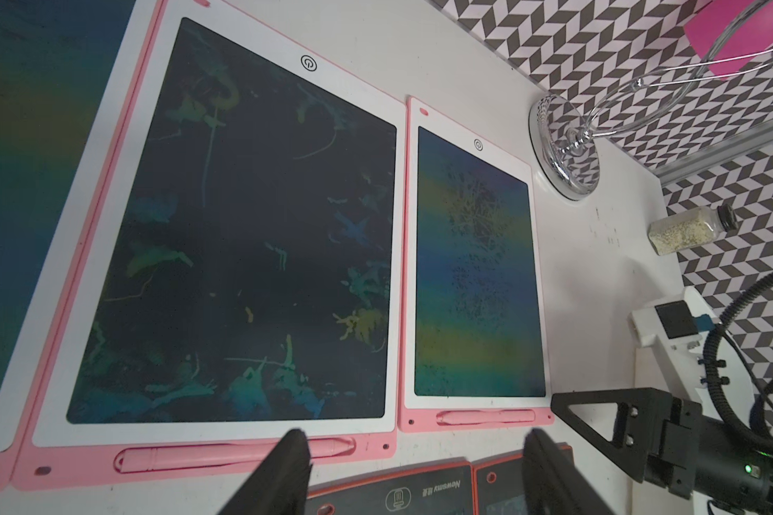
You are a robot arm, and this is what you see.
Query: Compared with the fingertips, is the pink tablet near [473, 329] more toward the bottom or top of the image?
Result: top
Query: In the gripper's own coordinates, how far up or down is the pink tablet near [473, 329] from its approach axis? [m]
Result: down: 0.119 metres
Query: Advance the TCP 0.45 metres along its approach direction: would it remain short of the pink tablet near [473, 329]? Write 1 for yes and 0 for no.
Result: 0
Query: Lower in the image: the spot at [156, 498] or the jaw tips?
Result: the spot at [156, 498]
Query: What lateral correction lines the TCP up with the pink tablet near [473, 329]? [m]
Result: right: 0.073 metres
